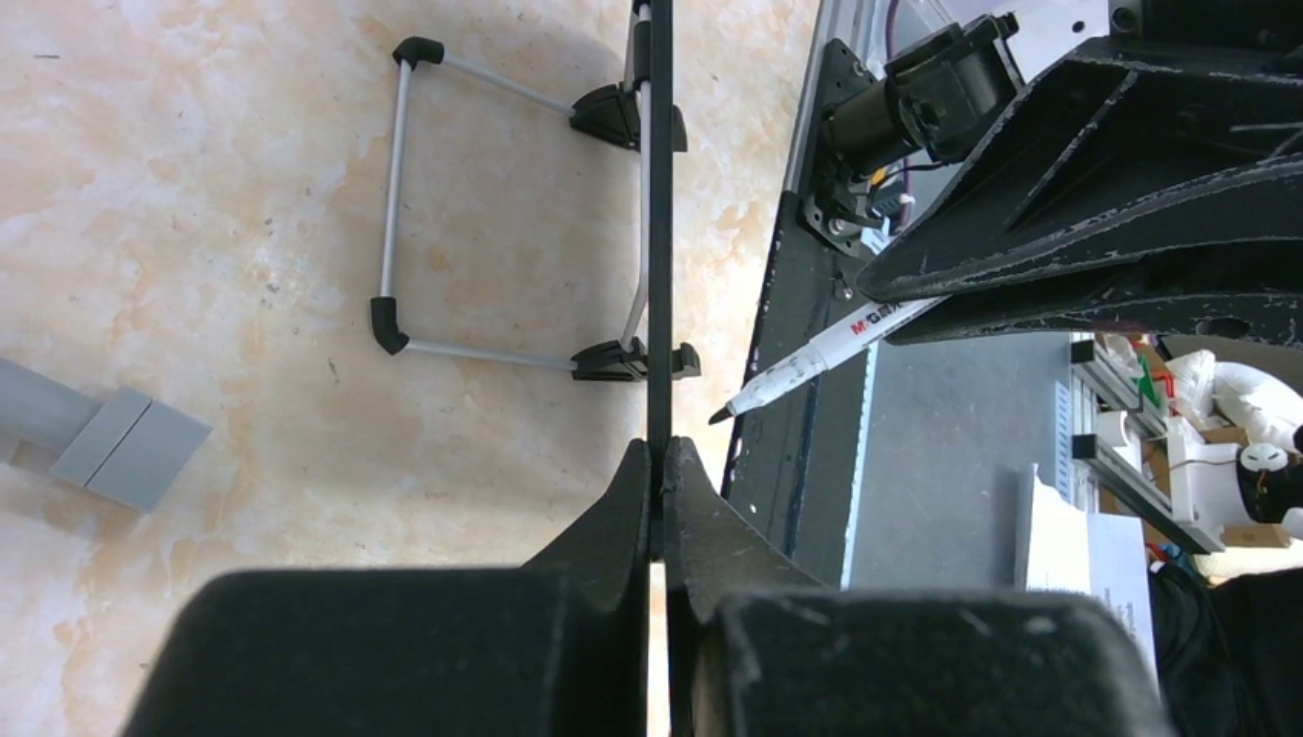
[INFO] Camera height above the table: 29.9 cm.
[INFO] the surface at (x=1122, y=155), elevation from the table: 25.7 cm.
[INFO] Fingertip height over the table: 18.2 cm.
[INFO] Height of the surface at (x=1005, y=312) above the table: 22.9 cm.
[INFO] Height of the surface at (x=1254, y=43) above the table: 28.3 cm.
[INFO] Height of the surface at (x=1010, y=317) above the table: 23.0 cm.
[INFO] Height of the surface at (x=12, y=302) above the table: 0.0 cm.
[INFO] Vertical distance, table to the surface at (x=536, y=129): 0.0 cm.
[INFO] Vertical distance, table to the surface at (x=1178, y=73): 27.2 cm.
